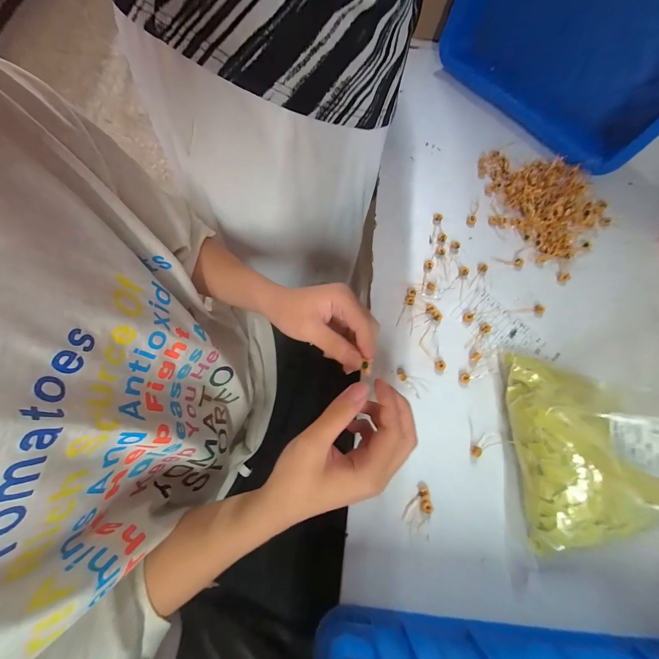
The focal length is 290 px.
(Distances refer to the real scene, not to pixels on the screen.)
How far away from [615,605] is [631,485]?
134mm

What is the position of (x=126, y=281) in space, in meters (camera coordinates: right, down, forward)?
(-0.158, -0.038, 0.223)

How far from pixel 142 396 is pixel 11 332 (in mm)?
103

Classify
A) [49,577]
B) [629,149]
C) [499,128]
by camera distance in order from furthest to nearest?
[499,128] → [629,149] → [49,577]

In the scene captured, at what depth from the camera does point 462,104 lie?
0.464m

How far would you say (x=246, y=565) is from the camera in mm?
485

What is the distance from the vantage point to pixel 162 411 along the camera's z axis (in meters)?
0.254

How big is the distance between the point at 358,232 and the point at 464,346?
218mm

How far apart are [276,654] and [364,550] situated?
0.309 metres

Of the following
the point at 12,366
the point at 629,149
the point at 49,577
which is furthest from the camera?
the point at 629,149

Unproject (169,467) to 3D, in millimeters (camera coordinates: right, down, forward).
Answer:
(-167, 144, 300)

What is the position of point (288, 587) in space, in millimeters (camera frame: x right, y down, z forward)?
(-66, 417, 464)

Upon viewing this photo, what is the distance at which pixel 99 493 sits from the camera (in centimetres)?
21.1

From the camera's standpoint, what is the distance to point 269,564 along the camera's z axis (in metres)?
0.488

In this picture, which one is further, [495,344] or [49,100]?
[495,344]

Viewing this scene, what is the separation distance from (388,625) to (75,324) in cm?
34.8

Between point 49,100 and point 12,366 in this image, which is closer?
point 12,366

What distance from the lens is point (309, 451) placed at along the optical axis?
217 millimetres

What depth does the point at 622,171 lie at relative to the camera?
41.1 cm

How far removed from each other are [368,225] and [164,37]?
322 millimetres

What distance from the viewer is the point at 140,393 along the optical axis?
23.7cm

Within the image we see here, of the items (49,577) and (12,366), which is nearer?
(12,366)

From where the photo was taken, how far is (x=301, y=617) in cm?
43.5
